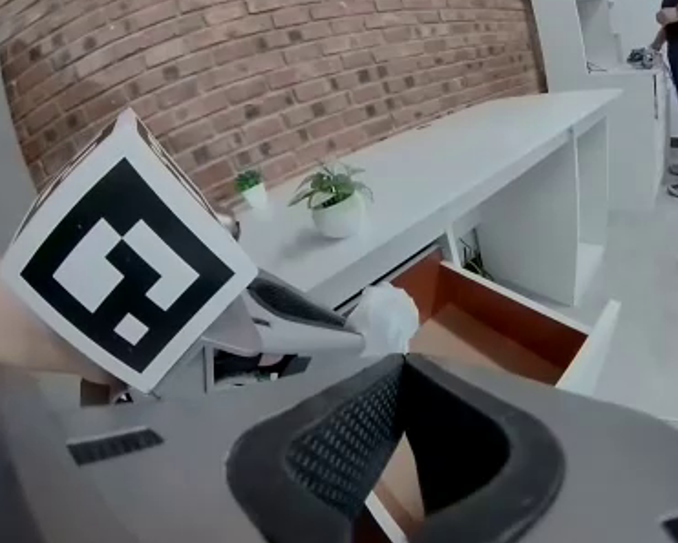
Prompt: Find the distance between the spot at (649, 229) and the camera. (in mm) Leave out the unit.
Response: 820

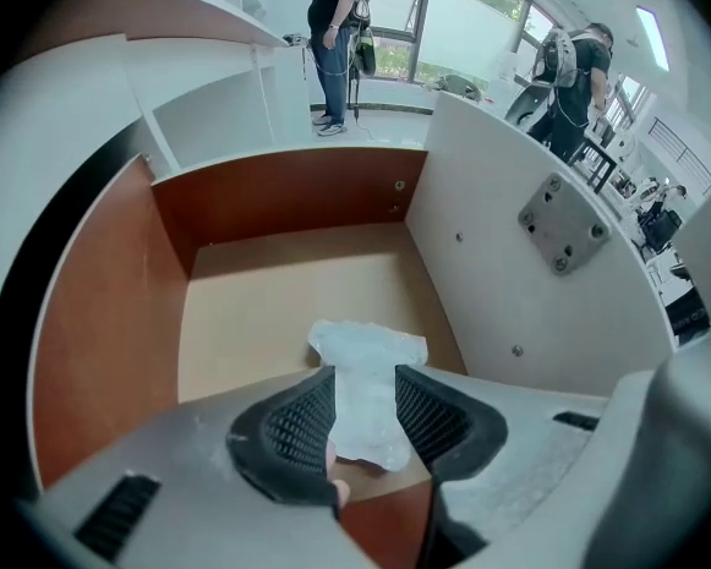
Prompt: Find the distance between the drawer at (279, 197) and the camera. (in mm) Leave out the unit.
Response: 172

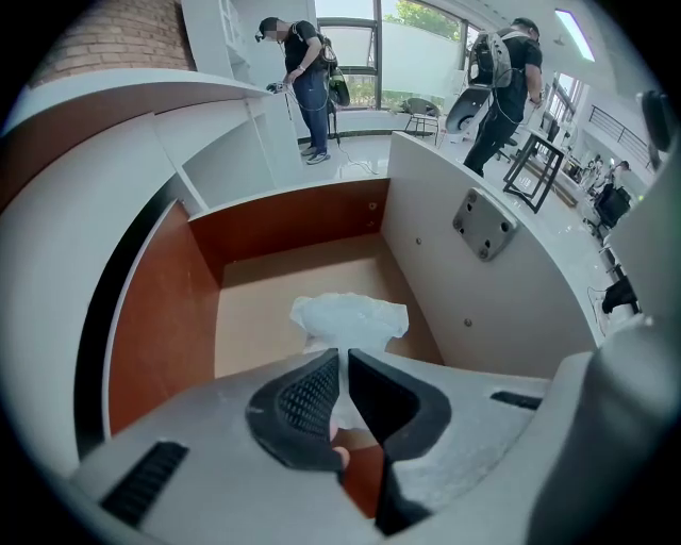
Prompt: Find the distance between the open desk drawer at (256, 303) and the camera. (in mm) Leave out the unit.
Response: 206

